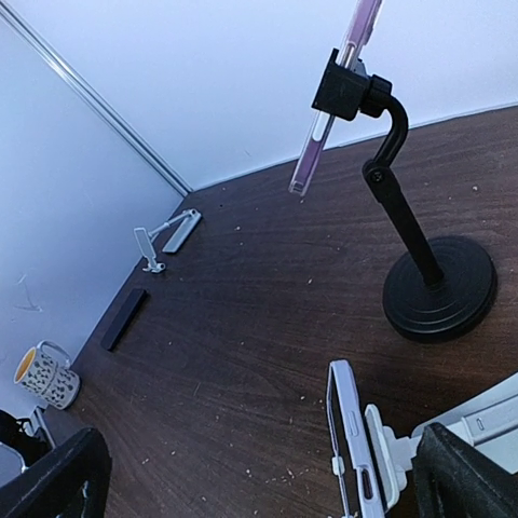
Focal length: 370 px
the phone at (348, 59) up/down from approach axis (gripper frame): Up by 0.114 m
left or right from the jaws to the tall stand at (440, 286): Right
the phone at (348, 59) depth along approach from fingertips: 0.134 m
